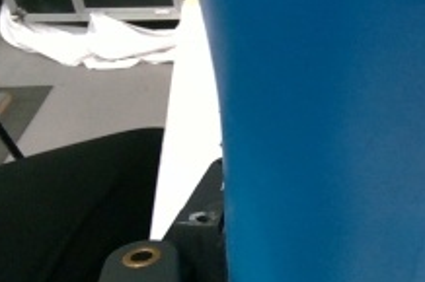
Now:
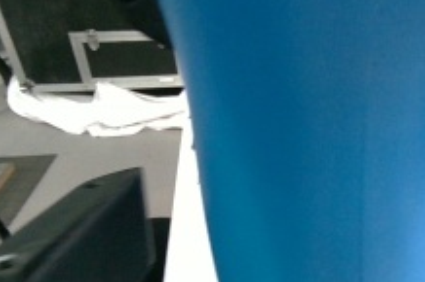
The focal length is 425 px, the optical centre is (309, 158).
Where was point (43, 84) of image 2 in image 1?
[35, 14]
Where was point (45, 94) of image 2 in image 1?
[38, 24]
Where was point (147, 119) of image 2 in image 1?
[143, 52]
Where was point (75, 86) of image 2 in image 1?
[67, 16]
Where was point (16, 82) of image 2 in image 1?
[7, 11]
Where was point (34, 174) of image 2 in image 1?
[31, 104]
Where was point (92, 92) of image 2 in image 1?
[86, 23]
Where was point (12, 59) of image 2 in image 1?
out of view
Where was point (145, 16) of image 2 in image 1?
moved
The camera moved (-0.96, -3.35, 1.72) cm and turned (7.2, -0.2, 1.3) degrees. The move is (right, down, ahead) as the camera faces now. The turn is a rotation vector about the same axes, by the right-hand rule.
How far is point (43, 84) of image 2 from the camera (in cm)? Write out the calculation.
Same point in image 1: (35, 14)
Lens distortion: small
Without the rotation = (35, 14) rotated by (-7.2, 0.2, -1.3) degrees = (43, 78)
Shift in y = 78 - 84 = -6 px, too small to triangulate
Depth ≈ 173.4 cm
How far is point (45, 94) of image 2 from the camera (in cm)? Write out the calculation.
Same point in image 1: (38, 24)
Lens distortion: small
Without the rotation = (38, 24) rotated by (-7.2, 0.2, -1.3) degrees = (46, 87)
Shift in y = 87 - 94 = -7 px, too small to triangulate
Depth ≈ 174.5 cm
